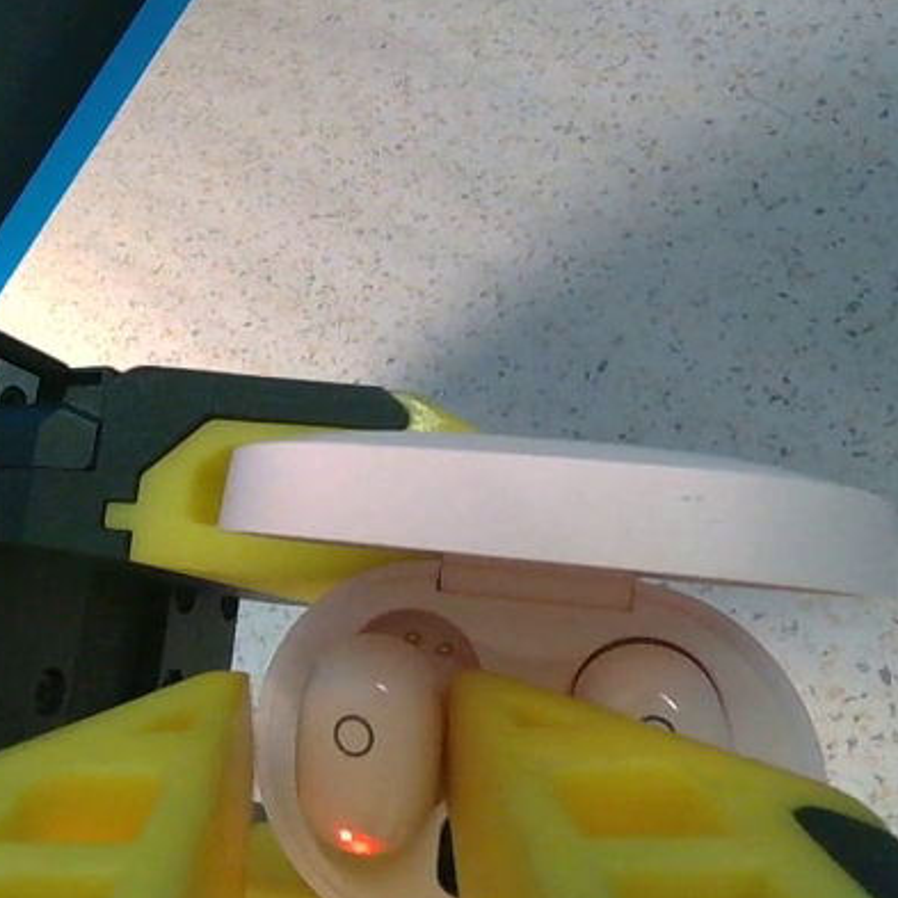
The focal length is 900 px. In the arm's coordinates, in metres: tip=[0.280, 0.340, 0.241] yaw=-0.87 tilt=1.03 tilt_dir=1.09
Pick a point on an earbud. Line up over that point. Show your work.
Earbud: pixel (366, 748)
Where the gripper would land: (350, 718)
Gap right in the image ≈ 0.004 m
Gap up in the image ≈ -0.003 m
Image right, in the arm's axes = (cos(yaw), sin(yaw)) = (cos(-0.87), sin(-0.87)) = (0.645, -0.764)
Image up, in the arm's axes = (-sin(yaw), cos(yaw)) = (0.764, 0.645)
Move = gap right * image right + gap up * image up = 0.004 * (0.645, -0.764) + (-0.003) * (0.764, 0.645) = (0.000, -0.005) m
New position = tip + move = (0.280, 0.340) + (0.000, -0.005) = (0.280, 0.335) m
Length of the move = sqrt(0.000^2 + (-0.005)^2) = 0.005 m
Lined up before moving (within 0.02 m)? 0.005 < 0.02, so yes
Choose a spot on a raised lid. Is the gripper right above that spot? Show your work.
Raised lid: pixel (560, 510)
Where the gripper would land: (350, 718)
Gap right in the image ≈ 0.032 m
Gap up in the image ≈ 0.011 m
Image right, in the arm's axes = (cos(yaw), sin(yaw)) = (cos(-0.87), sin(-0.87)) = (0.645, -0.764)
Image up, in the arm's axes = (-sin(yaw), cos(yaw)) = (0.764, 0.645)
Move = gap right * image right + gap up * image up = 0.032 * (0.645, -0.764) + 0.011 * (0.764, 0.645) = (0.029, -0.017) m
New position = tip + move = (0.280, 0.340) + (0.029, -0.017) = (0.309, 0.323) m
Length of the move = sqrt(0.029^2 + (-0.017)^2) = 0.034 m
Lined up (within 0.02 m)? 0.034 >= 0.02, so no
